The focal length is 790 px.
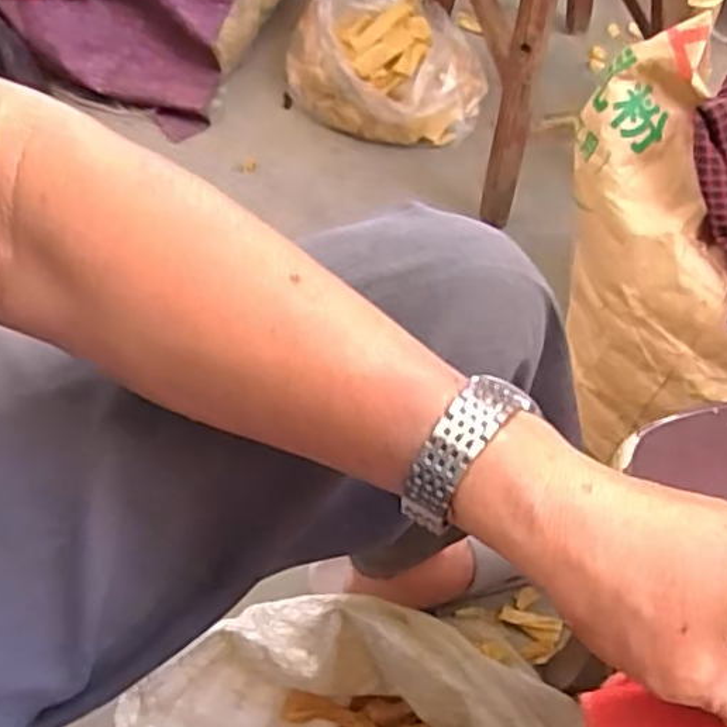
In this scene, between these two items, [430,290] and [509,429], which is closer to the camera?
[509,429]

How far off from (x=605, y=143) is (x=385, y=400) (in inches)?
19.32

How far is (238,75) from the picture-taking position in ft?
3.94

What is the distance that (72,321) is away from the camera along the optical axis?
0.30 metres

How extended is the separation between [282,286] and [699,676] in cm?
19.1

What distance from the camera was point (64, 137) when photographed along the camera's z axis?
288 millimetres

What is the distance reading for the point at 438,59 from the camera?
42.01 inches

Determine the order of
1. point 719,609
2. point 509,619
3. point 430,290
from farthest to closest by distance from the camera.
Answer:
point 509,619 > point 430,290 > point 719,609

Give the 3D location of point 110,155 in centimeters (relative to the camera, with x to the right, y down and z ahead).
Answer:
(-8.2, -6.8, 28.9)

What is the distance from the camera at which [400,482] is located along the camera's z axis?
0.904 ft

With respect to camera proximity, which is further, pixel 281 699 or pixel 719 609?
pixel 281 699

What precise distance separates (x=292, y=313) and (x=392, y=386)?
44mm

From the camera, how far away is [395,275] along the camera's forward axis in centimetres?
36.7

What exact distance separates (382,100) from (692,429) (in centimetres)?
78.1

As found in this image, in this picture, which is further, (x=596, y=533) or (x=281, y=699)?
(x=281, y=699)

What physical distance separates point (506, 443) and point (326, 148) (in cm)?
95.0

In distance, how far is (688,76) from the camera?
647 millimetres

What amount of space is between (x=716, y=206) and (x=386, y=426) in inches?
18.89

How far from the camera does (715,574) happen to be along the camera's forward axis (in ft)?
0.77

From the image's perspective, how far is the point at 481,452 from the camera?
0.26 metres

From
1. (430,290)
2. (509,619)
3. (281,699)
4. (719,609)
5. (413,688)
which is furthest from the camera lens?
(509,619)

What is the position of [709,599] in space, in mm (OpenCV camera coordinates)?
(110, 75, 234)

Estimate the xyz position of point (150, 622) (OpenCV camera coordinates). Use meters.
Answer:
(-0.104, 0.131, 0.406)
